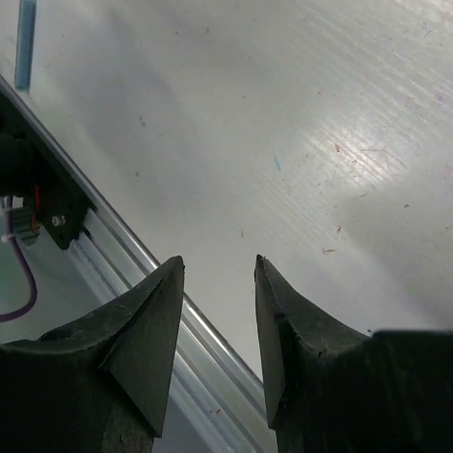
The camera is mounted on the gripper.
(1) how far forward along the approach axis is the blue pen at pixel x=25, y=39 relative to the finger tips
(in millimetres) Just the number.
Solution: 273
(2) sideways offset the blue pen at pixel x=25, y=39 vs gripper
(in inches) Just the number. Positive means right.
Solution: -7.5
